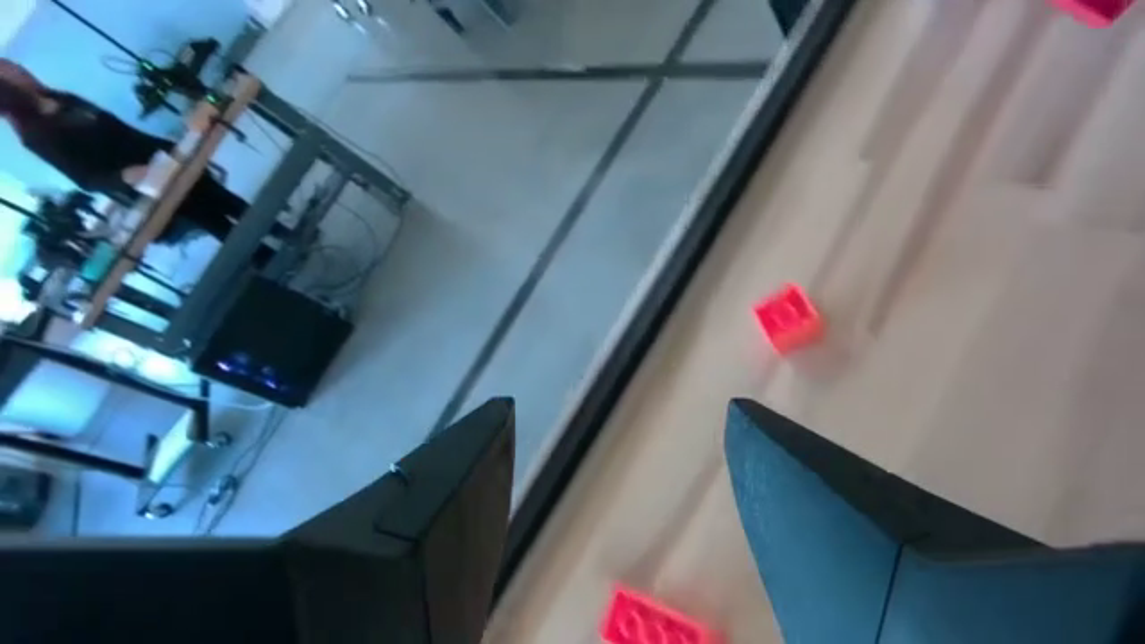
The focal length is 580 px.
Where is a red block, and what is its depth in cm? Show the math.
Position in the image: (789, 319)
Opposite edges: (772, 293), (805, 345)
Span in the image = sqrt((805 - 772)^2 + (345 - 293)^2) = 62 px
Real span: about 3.7 cm
Depth = focal length * real span / span in the image = 580 * 3.7 / 62 = 34.6 cm
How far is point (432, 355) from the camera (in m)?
2.208
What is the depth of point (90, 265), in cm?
227.8
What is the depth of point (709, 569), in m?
0.328
